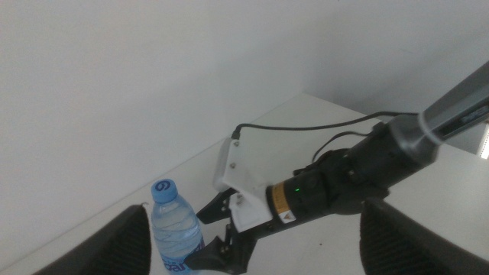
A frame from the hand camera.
Please estimate how far the bottle lies ahead of the gripper tips along its pointing axis.
a. 50.3 cm
b. 28.3 cm
=> b
Compute the lateral displacement of the bottle from the center of the fingertips.
a. right by 9.3 cm
b. left by 9.3 cm
=> b
Tell me whether the bottle is above or below the gripper axis in the wrist view, and how far.
a. down by 21.2 cm
b. up by 21.2 cm
=> a
